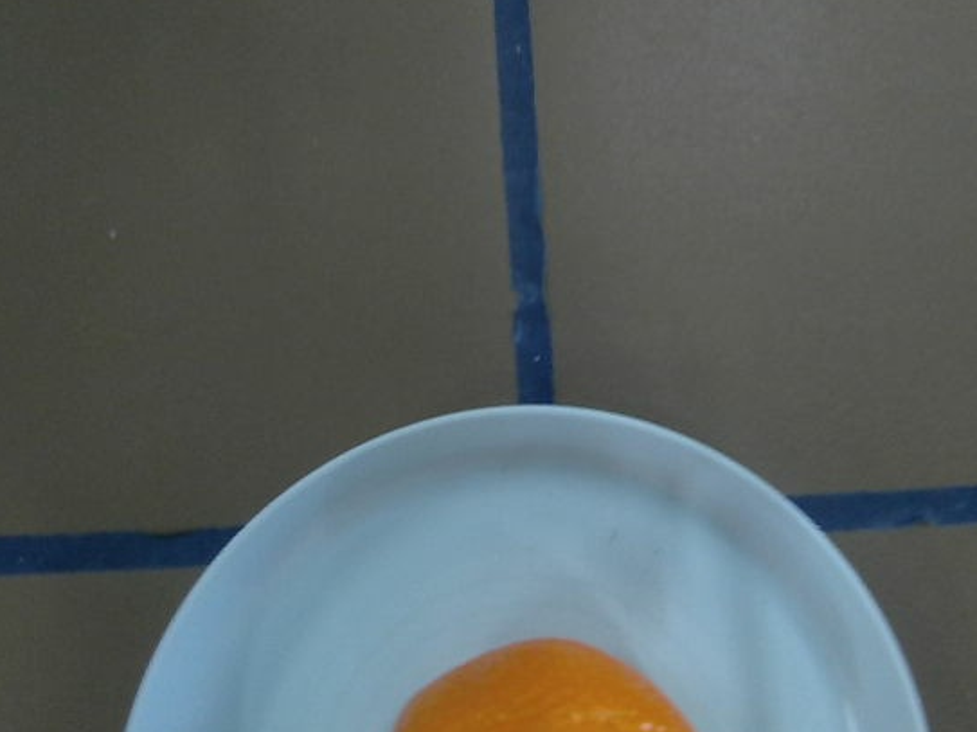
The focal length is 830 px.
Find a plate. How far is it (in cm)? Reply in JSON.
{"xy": [468, 533], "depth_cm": 21.2}
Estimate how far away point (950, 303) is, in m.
0.228
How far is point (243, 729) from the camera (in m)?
0.204
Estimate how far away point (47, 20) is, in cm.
23.3
